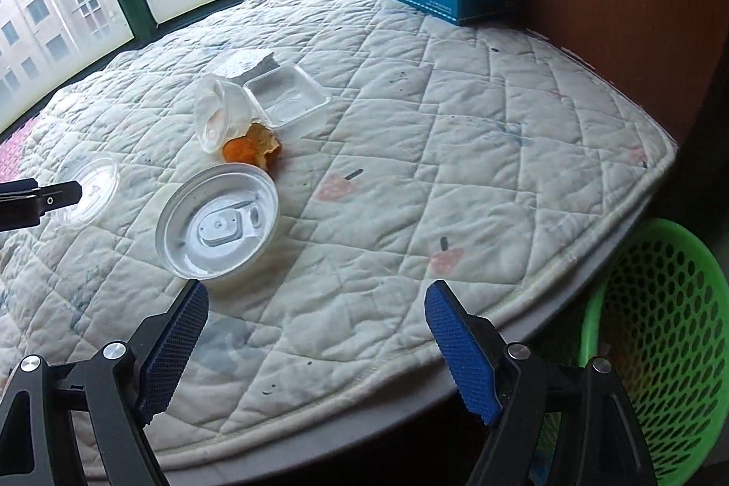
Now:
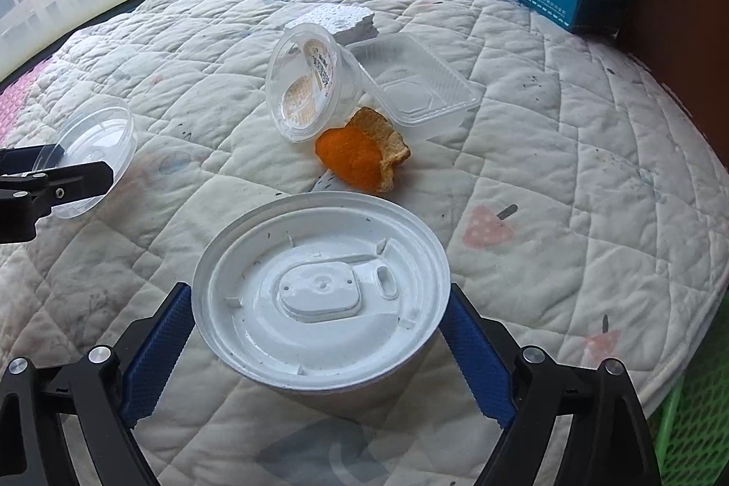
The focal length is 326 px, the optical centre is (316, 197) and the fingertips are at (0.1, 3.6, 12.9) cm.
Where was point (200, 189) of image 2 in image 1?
[156, 193]
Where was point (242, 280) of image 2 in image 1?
[184, 229]
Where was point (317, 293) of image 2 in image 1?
[217, 228]
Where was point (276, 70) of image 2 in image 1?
[200, 108]
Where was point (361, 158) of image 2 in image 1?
[244, 154]
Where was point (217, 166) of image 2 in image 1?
[166, 178]
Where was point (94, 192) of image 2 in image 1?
[72, 200]
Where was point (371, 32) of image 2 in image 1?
[272, 67]
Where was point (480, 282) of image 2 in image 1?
[328, 222]
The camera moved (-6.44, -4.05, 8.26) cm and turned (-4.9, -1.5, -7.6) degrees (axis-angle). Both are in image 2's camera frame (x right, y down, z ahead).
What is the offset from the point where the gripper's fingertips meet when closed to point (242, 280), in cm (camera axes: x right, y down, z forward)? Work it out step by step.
In image 1: (184, 229)
Lens distortion: small
With the camera's turn undone = (184, 229) rotated by (4.9, 1.5, 7.6) degrees = (193, 184)
Parallax in y = 184 − 280 = -96 px
Pixels from centre = 184 − 197 = -13 px
Depth = (focal length × move down − pixels from centre × move ahead) / parallax = (326 × (-4.05) − (-13) × 8.26) / (-96) = (-1320.3 − (-107.38)) / (-96) = -1212.92 / (-96) = 12.6 cm
Right of the camera ≈ -3.0 cm
Down from the camera ≈ 3.3 cm
Offset = (right, down, depth) − fingertips = (-3.0, 3.3, 12.6) − (0.1, 3.6, 12.9) = (-3.1, -0.3, -0.3) cm
Between the fingers? maybe
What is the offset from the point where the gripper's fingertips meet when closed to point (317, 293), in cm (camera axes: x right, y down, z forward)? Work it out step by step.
In image 1: (217, 228)
Lens distortion: small
With the camera's turn undone = (217, 228) rotated by (4.9, 1.5, 7.6) degrees = (225, 187)
Parallax in y = 187 − 293 = -106 px
Pixels from centre = 187 − 197 = -10 px
Depth = (focal length × move down − pixels from centre × move ahead) / parallax = (326 × (-4.05) − (-10) × 8.26) / (-106) = (-1320.3 − (-82.6)) / (-106) = -1237.7 / (-106) = 11.7 cm
Right of the camera = (x − centre x) × depth / focal length = (317 − 316) × 11.7 / 326 = 0.0 cm
Down from the camera = (y − centre y) × depth / focal length = (293 − 197) × 11.7 / 326 = 3.4 cm
Offset = (right, down, depth) − fingertips = (0.0, 3.4, 11.7) − (0.1, 3.6, 12.9) = (-0.1, -0.2, -1.2) cm
Between the fingers? yes
